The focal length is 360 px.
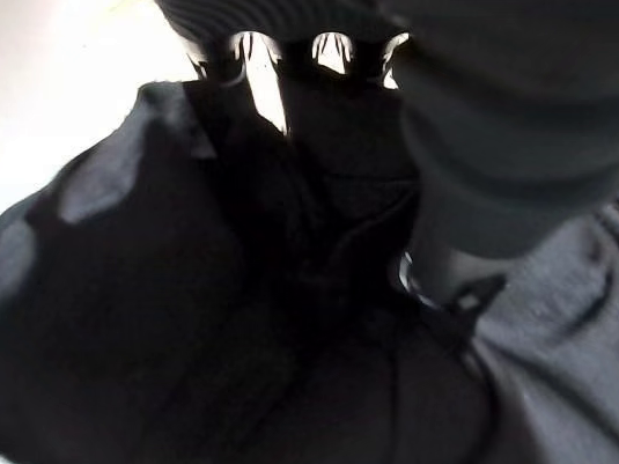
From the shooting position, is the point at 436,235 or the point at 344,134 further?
the point at 344,134

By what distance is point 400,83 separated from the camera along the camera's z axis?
0.069 meters

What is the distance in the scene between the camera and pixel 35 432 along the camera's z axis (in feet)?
0.285

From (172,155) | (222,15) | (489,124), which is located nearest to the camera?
(489,124)

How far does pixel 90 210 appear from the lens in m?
0.108

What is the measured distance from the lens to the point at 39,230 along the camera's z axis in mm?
102

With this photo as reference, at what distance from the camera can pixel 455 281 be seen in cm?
10.2

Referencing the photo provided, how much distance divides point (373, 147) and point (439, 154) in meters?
0.054

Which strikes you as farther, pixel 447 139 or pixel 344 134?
pixel 344 134

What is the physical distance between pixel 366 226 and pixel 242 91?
63mm

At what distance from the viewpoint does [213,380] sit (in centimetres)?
10.2

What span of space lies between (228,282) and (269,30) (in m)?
0.070

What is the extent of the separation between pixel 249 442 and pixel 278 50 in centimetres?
12.2

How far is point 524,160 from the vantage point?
0.065 meters

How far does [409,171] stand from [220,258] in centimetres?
6.7

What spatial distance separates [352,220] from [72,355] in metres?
0.092

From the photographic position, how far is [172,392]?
0.099m

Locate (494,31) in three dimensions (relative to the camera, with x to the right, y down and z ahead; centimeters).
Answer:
(2.5, -2.7, 5.1)

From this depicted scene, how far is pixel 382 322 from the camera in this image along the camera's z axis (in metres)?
0.123

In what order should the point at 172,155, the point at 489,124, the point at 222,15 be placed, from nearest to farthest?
the point at 489,124 → the point at 222,15 → the point at 172,155

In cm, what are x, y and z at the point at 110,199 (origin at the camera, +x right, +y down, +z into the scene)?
(-6.0, -1.0, 11.0)

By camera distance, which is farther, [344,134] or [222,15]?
[344,134]

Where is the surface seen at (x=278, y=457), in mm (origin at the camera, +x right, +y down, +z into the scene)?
(-8, 60, 93)
